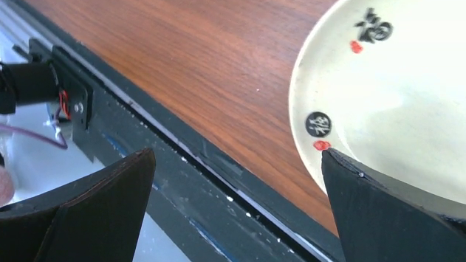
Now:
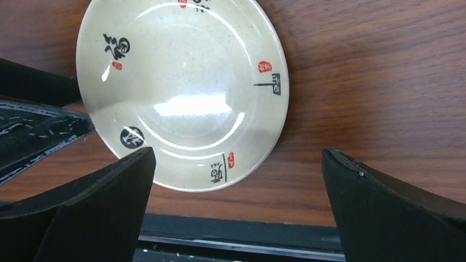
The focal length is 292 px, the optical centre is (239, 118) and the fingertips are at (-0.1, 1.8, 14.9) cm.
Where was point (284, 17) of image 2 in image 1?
out of view
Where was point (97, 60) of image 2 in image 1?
[339, 29]
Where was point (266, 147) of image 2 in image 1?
out of view
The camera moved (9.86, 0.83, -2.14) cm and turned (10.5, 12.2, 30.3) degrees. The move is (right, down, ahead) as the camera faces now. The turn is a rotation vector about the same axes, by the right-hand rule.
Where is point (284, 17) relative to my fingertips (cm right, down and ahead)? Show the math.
In image 1: out of view, so can't triangulate
Depth: about 17.0 cm
Right of the camera = (x - centre x) * depth / focal length = (284 - 239) * 17.0 / 292 = 2.6 cm
Down from the camera = (y - centre y) * depth / focal length = (17 - 118) * 17.0 / 292 = -5.9 cm
From the fingertips = (right, down, depth) - fingertips = (2.6, -5.9, 17.0) - (-0.1, 1.8, 14.9) = (2.7, -7.7, 2.1) cm
If I closed now, would that point be between the fingertips? no
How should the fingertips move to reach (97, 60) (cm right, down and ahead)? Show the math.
In image 1: (339, 29)
Lens distortion: small
Corrected for the turn = (339, 29) rotated by (-10.5, -12.2, -30.3) degrees = (233, 65)
Disparity in x = 233 - 97 = 136 px
Pixels from centre = 233 - 239 = -6 px
Depth = (focal length * move right - pixels from centre * move ahead) / disparity = (292 * 9.86 - (-6) * (-2.14)) / 136 = (2879.12 - 12.84) / 136 = 2866.28 / 136 = 21.1 cm
Right of the camera: about -10.4 cm
Down from the camera: about -4.3 cm
From the fingertips = (right, down, depth) - fingertips = (-10.4, -4.3, 21.1) - (-0.1, 1.8, 14.9) = (-10.3, -6.1, 6.2) cm
If I closed now, would that point be between the fingertips? no
